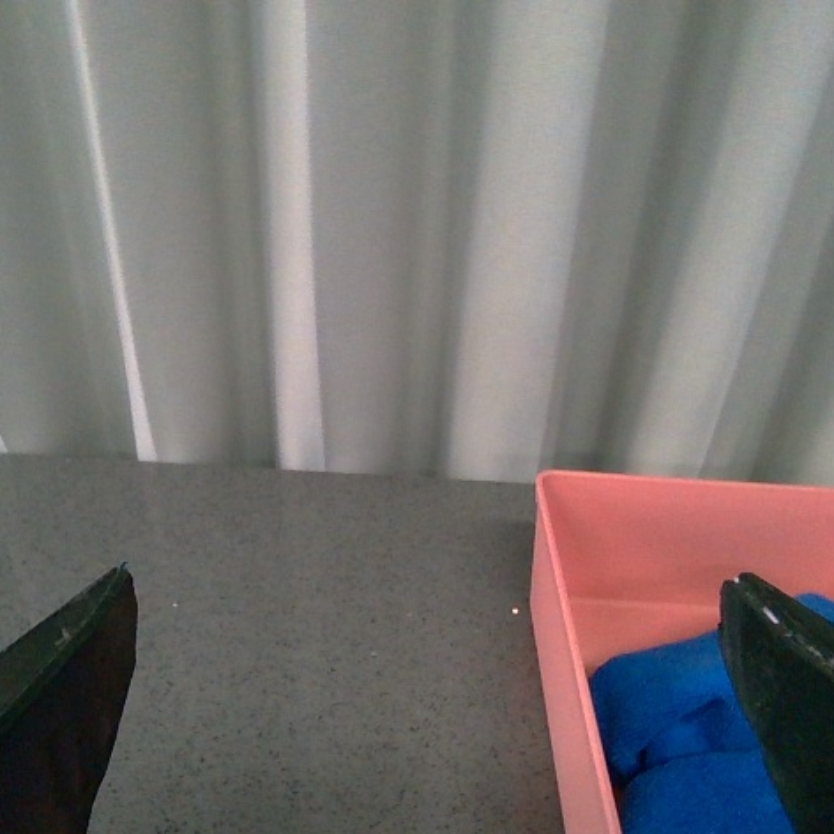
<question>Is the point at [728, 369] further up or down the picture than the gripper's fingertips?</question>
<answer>Up.</answer>
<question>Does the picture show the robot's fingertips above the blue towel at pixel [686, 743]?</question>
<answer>Yes.</answer>
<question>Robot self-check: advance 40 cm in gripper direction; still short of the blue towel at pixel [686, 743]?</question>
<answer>No.</answer>
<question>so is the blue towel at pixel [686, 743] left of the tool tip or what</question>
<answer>No.</answer>
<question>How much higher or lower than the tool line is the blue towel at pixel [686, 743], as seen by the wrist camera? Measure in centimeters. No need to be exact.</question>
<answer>down: 23</answer>
